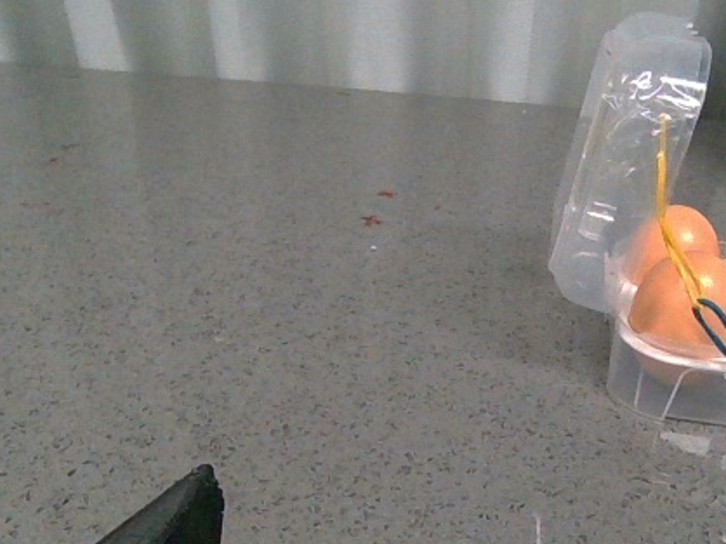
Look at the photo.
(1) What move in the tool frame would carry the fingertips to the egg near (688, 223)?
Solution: Right by 0.096 m; down by 0.033 m; forward by 0.203 m
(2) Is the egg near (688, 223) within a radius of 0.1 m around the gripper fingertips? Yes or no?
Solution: No
